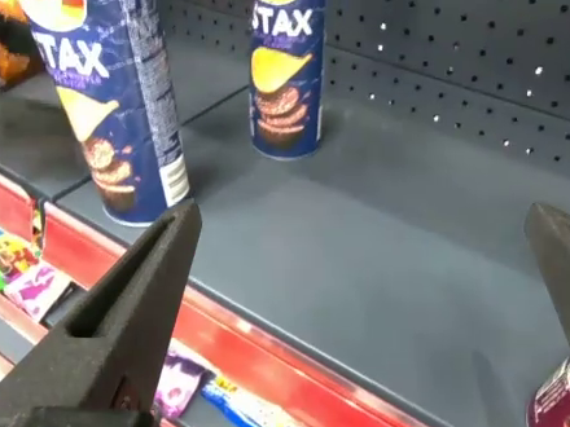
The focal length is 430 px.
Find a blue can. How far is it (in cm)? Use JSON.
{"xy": [288, 16], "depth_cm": 29.8}
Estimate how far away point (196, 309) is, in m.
0.27
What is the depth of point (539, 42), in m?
0.36
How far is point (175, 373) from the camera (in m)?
0.65
